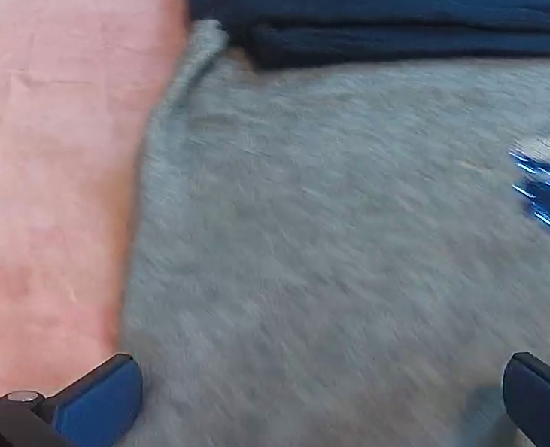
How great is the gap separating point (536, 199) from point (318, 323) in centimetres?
10.9

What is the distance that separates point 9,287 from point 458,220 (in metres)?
0.17

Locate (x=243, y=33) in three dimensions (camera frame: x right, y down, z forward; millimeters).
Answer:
(-19, -107, 307)

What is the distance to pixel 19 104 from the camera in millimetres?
281

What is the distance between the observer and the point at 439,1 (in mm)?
350

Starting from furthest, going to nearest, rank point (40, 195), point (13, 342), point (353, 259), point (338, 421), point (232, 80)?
point (232, 80) > point (40, 195) > point (353, 259) > point (13, 342) > point (338, 421)

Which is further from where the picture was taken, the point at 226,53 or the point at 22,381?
the point at 226,53

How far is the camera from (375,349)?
0.16 metres

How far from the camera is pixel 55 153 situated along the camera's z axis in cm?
24.4

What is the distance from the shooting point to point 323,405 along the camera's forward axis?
0.477 ft

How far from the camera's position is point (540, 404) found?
0.11 m

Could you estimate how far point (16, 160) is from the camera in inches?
9.51

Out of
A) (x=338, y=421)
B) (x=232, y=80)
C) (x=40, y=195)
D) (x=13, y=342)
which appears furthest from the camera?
(x=232, y=80)

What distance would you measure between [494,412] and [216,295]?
9.1 centimetres

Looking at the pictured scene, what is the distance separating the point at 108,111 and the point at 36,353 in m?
0.14

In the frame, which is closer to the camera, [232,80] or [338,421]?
[338,421]

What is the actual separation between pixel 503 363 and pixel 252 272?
8.4 cm

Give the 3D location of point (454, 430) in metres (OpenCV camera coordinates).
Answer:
(0.047, 0.055, 0.137)

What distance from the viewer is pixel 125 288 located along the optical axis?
0.585 ft

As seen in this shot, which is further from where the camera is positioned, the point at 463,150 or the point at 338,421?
the point at 463,150

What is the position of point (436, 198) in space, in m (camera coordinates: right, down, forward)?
(0.062, -0.010, 0.212)

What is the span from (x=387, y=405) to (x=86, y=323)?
0.316 ft

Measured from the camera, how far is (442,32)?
32.1 centimetres
